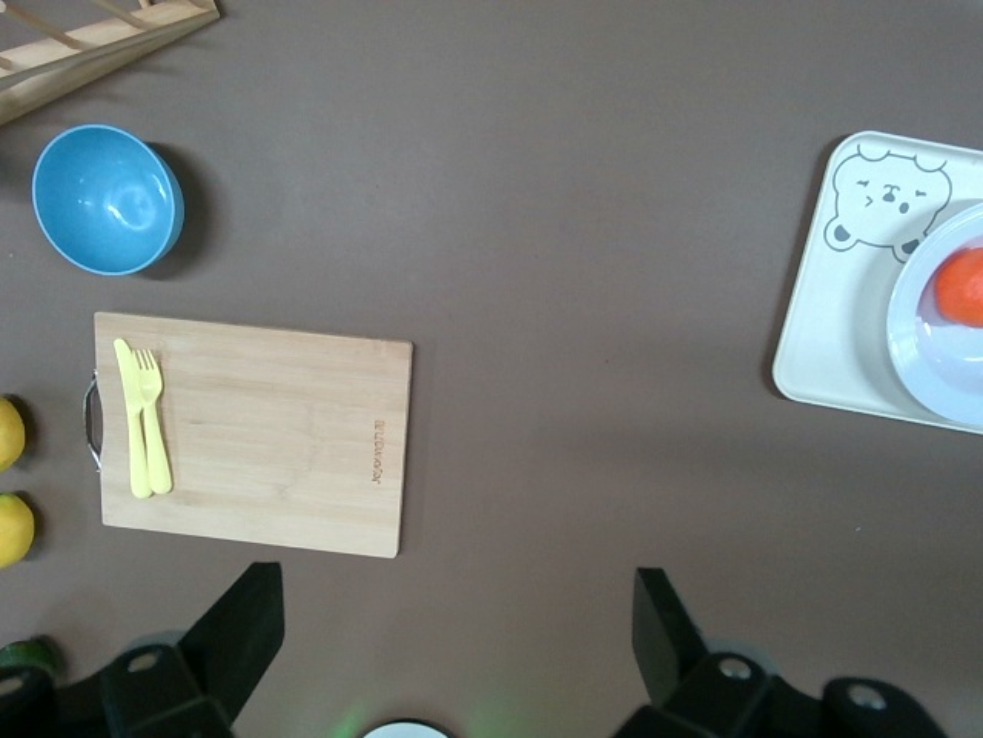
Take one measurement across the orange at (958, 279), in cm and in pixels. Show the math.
Physical size ~ 6.7 cm
Opposite edges: (958, 251), (958, 322)
Size in pixels = 322 - 251 = 71 px
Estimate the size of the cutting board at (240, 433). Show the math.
Physical size ~ 32.5 cm
Opposite edges: (102, 420), (404, 450)
Size in pixels = sqrt((404 - 102)**2 + (450 - 420)**2) = 303 px
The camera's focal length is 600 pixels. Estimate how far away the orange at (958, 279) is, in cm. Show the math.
Depth = focal length * physical size / size in pixels = 600 * 6.7 / 71 = 56.6 cm
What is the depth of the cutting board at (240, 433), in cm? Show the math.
Depth = focal length * physical size / size in pixels = 600 * 32.5 / 303 = 64.4 cm
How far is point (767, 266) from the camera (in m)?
0.594
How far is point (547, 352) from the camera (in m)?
0.615
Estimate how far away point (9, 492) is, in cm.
66.0
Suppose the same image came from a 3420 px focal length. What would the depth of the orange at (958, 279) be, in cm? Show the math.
Depth = focal length * physical size / size in pixels = 3420 * 6.7 / 71 = 322.7 cm
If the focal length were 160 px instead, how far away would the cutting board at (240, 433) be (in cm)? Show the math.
Depth = focal length * physical size / size in pixels = 160 * 32.5 / 303 = 17.2 cm
